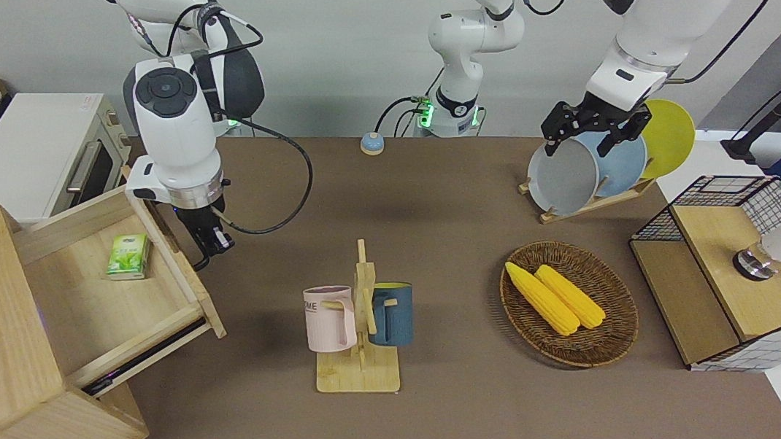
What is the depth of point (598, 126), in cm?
70.5
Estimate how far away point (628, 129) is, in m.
0.733
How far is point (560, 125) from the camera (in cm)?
70.0
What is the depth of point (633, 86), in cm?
57.5
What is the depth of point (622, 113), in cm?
64.7
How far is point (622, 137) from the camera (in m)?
0.734
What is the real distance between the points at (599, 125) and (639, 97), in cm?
13.6
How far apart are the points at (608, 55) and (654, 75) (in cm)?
6.1
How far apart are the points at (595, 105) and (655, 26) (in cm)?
13.7
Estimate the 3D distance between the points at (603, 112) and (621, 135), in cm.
9.6
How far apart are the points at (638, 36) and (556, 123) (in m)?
0.161
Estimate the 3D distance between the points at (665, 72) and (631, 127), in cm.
17.2
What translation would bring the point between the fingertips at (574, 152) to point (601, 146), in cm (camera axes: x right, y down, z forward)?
4.3, -1.0, -0.7
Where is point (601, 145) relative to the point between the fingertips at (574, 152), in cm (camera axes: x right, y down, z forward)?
4.4, -1.2, -0.7
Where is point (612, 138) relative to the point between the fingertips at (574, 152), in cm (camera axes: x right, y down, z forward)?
4.6, -1.8, -3.4
